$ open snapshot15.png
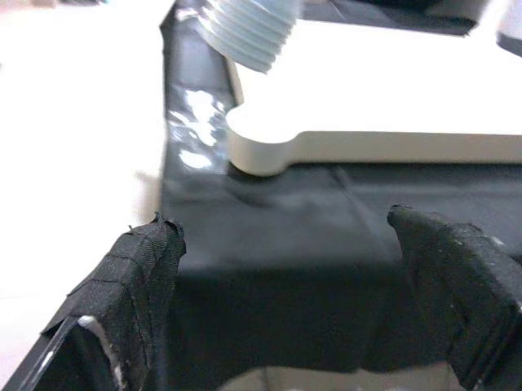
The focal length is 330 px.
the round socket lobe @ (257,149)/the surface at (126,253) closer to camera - the surface at (126,253)
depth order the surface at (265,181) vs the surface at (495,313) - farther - the surface at (265,181)
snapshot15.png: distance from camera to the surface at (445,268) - 7.6 centimetres
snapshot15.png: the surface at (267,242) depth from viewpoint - 23.1 centimetres
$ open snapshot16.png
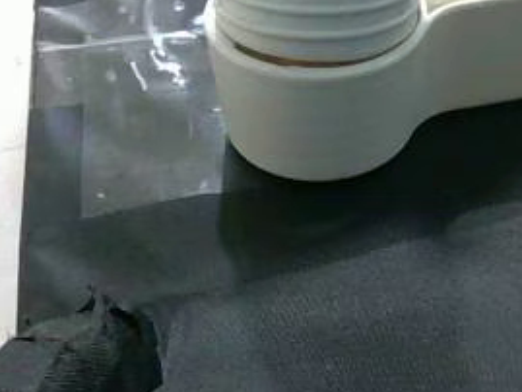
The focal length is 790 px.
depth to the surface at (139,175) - 21.1 centimetres
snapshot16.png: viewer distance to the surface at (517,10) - 19.0 centimetres
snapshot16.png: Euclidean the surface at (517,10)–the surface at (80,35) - 14.0 centimetres
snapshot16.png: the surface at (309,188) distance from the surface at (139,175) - 4.5 centimetres
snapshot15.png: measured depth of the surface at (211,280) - 20.4 centimetres
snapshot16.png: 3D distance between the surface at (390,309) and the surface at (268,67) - 6.3 centimetres
